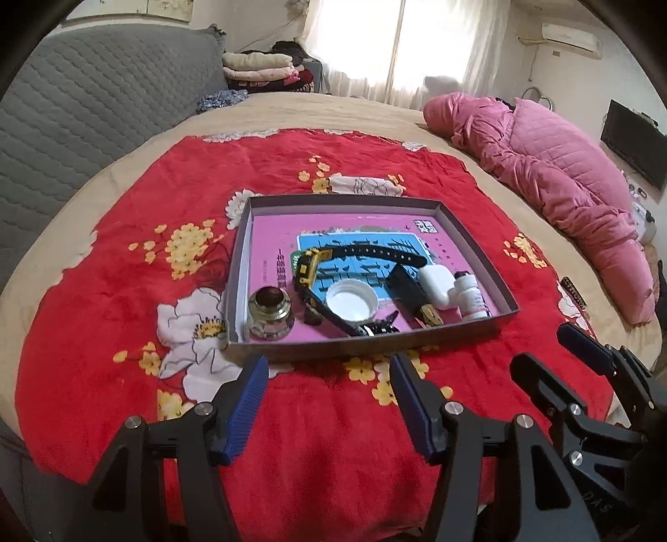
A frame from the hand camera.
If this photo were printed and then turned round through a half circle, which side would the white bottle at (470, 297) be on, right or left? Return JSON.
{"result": "left"}

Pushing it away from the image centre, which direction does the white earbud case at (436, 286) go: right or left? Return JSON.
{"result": "right"}

